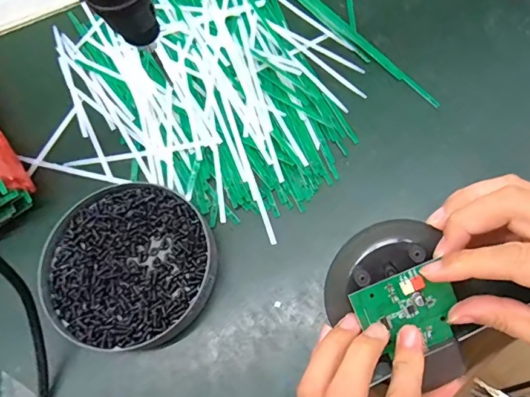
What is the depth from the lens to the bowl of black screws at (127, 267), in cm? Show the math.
Edge pixels: (38, 268), (217, 267)
Actual size across the line of sight ≈ 12.4 cm
Size in the image = sqrt((217 - 38)^2 + (268 - 267)^2) = 179 px
Focal length ≈ 440 px
Distance = focal length * actual size / size in the image = 440 * 12.4 / 179 = 30.5 cm
